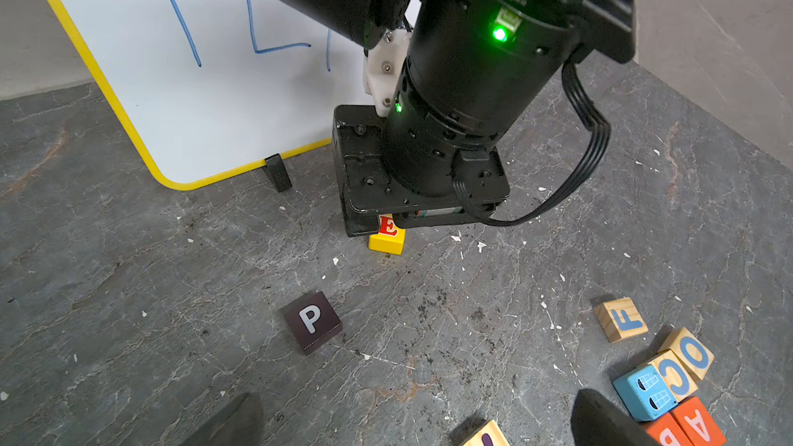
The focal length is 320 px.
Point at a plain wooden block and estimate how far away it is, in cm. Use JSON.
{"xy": [617, 314], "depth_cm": 27.1}
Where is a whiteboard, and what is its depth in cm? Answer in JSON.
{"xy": [216, 106], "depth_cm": 24.5}
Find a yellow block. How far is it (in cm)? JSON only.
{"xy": [388, 241], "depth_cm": 26.7}
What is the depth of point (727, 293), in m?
0.324
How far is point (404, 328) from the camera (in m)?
0.248
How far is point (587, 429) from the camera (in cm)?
8.9
